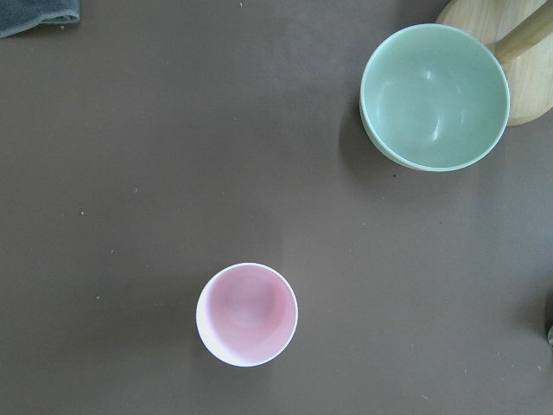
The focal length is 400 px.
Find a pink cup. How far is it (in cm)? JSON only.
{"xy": [246, 310], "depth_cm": 37.9}
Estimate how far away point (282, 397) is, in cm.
37.6
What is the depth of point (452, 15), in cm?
40.7
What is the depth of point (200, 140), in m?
0.39
